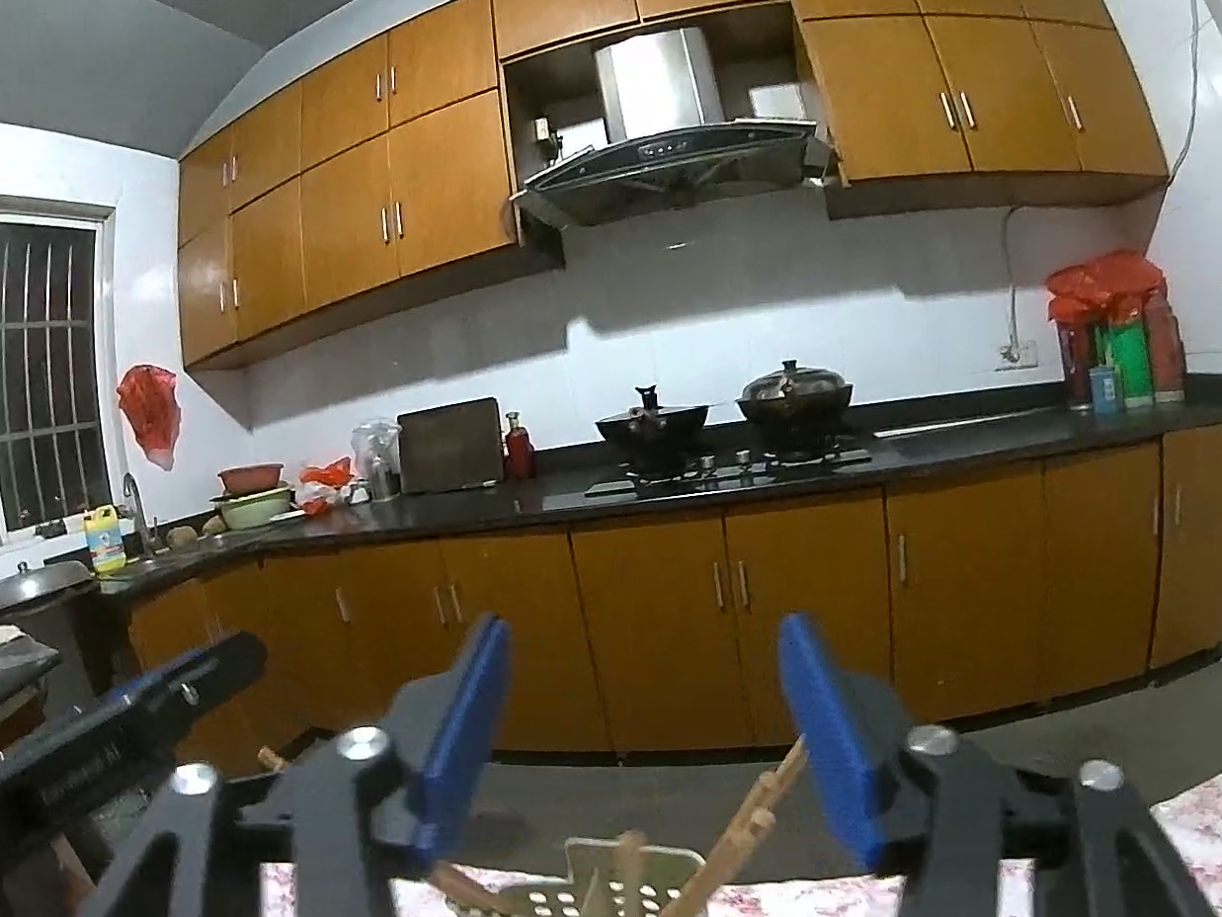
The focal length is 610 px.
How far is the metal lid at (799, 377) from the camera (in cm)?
163.1
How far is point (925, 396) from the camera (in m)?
1.78
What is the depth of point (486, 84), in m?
1.53
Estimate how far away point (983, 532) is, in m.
1.27
